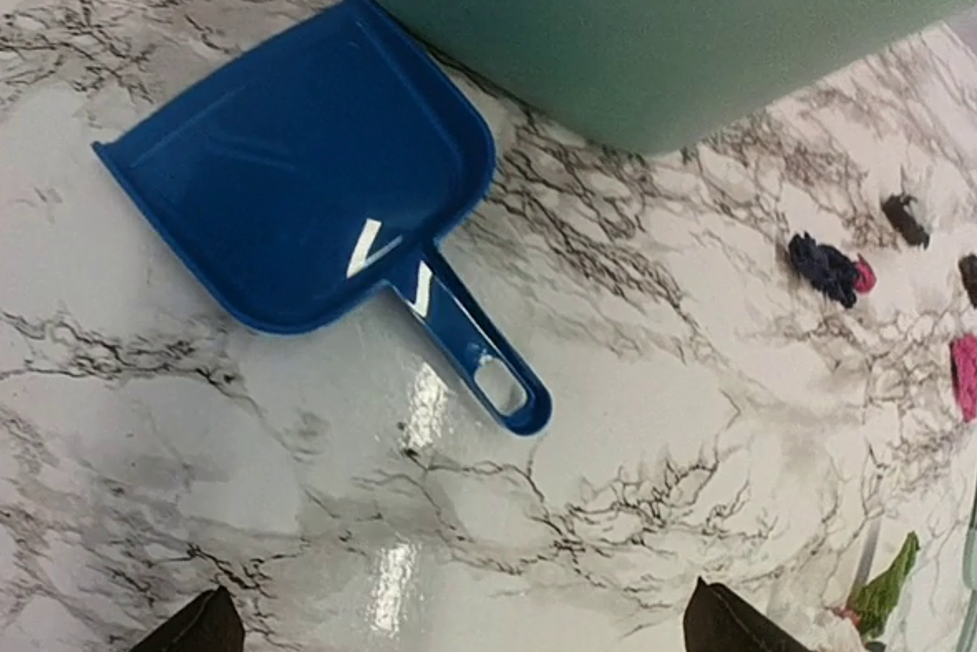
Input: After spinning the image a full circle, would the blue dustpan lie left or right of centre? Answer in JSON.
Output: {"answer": "left"}
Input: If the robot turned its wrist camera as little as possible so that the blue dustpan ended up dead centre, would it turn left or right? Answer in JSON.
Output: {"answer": "left"}
